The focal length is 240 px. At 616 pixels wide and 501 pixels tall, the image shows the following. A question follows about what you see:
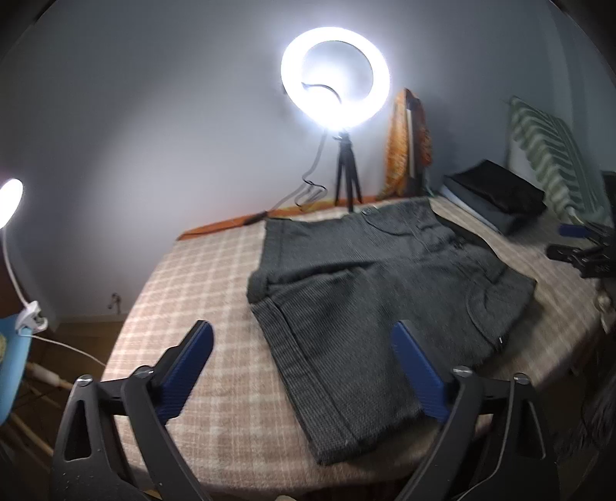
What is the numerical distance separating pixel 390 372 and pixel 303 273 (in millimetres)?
168

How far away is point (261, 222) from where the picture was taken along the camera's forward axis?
56.4 centimetres

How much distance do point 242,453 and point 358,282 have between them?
0.228 meters

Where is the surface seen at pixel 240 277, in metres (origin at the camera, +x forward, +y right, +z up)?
(0.381, -0.105, -0.034)

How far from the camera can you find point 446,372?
0.063 m

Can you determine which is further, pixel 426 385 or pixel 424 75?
pixel 424 75

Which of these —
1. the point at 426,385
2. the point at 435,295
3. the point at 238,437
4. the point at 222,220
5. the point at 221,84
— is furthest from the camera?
the point at 222,220

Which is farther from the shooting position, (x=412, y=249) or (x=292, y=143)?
(x=292, y=143)

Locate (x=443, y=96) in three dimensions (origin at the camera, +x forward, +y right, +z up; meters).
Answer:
(0.486, 0.412, 0.474)

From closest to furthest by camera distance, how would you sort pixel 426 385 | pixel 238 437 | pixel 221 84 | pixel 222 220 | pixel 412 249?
pixel 426 385 → pixel 238 437 → pixel 412 249 → pixel 221 84 → pixel 222 220

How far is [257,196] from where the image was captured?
1.903ft

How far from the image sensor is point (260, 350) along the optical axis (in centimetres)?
25.5

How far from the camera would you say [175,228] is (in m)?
0.606

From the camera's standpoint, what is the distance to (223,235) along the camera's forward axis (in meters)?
0.535

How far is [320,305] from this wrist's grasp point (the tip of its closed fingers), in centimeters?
13.9

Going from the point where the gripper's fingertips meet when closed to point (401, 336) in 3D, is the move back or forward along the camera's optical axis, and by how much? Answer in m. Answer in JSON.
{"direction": "back", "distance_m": 0.038}

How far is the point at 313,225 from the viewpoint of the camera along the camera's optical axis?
1.518 feet

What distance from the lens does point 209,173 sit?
1.759 feet

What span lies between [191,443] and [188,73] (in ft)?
2.233

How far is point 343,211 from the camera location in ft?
1.781

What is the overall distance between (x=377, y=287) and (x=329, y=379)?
119 mm

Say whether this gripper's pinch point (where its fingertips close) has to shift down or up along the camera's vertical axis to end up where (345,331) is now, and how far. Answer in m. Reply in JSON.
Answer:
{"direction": "down", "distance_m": 0.044}

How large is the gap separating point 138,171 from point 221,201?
27.1cm

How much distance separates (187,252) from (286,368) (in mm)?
387

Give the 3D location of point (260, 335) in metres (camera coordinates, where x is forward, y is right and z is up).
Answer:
(0.275, -0.054, -0.096)

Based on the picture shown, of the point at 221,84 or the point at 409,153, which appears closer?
the point at 221,84

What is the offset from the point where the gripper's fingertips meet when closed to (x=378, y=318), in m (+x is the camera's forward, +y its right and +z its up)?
(0.101, 0.078, -0.029)
